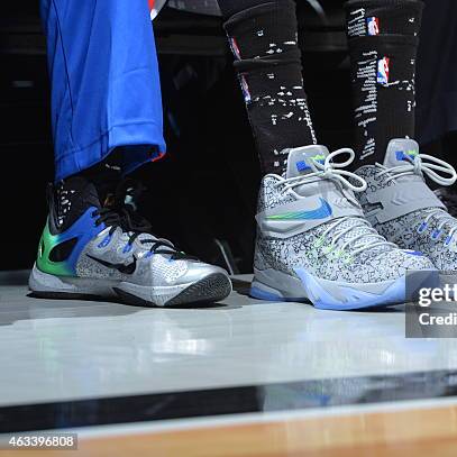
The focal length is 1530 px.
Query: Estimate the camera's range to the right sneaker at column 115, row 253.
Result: ~2287 millimetres
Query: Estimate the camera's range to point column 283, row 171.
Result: ~2267 millimetres
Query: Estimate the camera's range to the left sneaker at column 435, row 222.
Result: ~2265 millimetres
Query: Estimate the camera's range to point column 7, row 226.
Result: ~2975 millimetres
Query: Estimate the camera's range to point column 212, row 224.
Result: ~3010 millimetres
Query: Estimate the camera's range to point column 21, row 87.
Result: ~2962 millimetres
